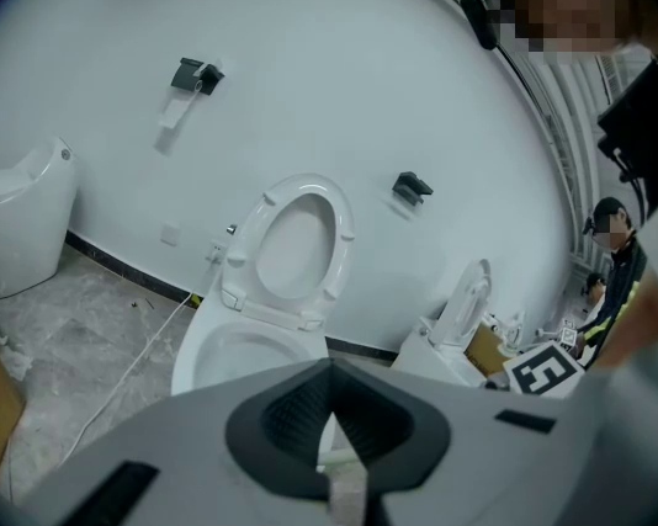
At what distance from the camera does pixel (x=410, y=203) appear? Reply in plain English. Pixel (x=410, y=203) is at a depth of 943 millimetres.
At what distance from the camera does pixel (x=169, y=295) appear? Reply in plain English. Pixel (x=169, y=295) is at a depth of 817 millimetres.
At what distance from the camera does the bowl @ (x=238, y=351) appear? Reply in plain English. The bowl @ (x=238, y=351) is at a depth of 506 millimetres.
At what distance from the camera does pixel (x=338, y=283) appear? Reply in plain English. Pixel (x=338, y=283) is at a depth of 574 millimetres.
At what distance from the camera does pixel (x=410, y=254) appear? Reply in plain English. Pixel (x=410, y=254) is at a depth of 1045 millimetres.
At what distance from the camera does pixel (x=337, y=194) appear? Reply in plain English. Pixel (x=337, y=194) is at a depth of 550 millimetres.
